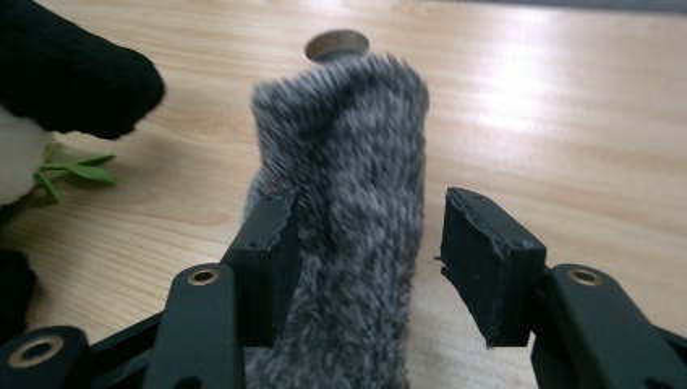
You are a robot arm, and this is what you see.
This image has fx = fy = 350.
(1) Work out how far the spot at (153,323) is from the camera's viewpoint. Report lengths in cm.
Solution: 6.5 cm
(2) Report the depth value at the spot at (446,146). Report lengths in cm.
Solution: 19.7 cm
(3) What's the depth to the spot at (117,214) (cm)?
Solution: 19.2 cm
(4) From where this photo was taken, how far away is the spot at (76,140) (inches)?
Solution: 9.2 in
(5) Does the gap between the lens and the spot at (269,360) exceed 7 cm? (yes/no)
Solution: yes
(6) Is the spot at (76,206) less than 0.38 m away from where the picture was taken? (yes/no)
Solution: yes
